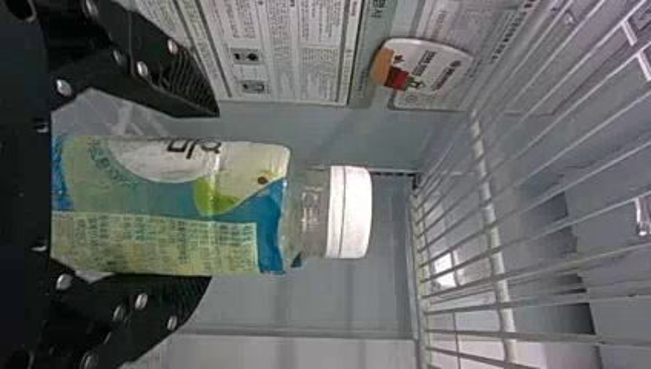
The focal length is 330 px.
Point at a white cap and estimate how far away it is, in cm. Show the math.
Location: (350, 188)
Endpoints: (347, 257), (352, 166)
Size in pixels = √((352 - 347)² + (257 - 166)²) = 91 px
Real size ≈ 3.8 cm
Distance from the camera = focal length · real size / size in pixels = 330 · 3.8 / 91 = 13.8 cm
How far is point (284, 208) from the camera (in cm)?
12.5
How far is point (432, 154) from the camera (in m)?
0.360
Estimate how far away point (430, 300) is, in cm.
35.4
